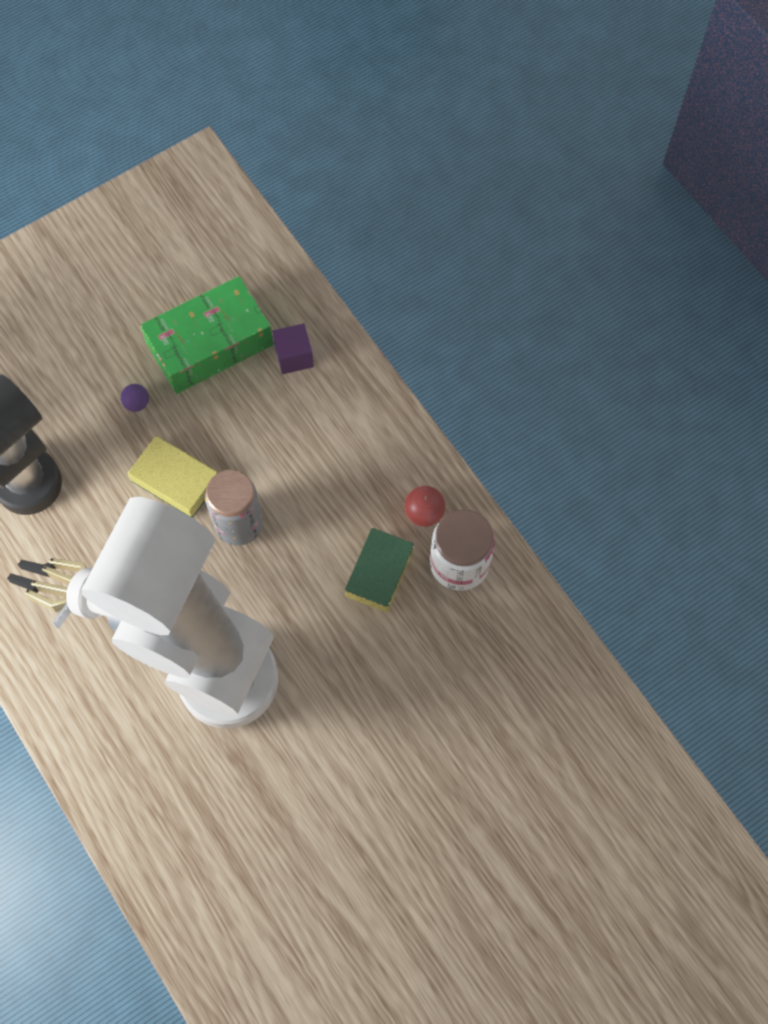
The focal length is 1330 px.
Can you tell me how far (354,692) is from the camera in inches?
73.65

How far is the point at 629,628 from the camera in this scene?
8.968 ft

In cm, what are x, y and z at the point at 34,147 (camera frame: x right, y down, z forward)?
(-82.6, -86.1, 315.4)

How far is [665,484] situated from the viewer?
9.344ft

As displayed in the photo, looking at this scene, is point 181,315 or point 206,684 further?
point 181,315

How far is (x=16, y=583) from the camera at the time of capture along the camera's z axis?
1.78 meters

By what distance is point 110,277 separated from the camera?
2110 millimetres

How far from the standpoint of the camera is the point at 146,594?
1.41 m

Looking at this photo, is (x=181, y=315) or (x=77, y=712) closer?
(x=77, y=712)

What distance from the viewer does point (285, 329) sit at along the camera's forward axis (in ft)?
6.62

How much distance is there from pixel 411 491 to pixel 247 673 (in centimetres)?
37.9

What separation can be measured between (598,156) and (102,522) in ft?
5.67

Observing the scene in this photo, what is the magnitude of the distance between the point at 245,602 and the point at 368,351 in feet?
1.45

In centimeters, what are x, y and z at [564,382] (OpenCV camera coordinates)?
(39.7, -28.5, 293.4)

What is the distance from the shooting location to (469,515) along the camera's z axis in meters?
1.84

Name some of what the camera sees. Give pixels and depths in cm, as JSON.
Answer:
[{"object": "jar", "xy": [462, 550], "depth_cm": 182.4}, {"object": "sponge", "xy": [172, 476], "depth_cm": 195.6}]

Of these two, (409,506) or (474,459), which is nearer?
(409,506)

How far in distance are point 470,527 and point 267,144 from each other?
1.64m
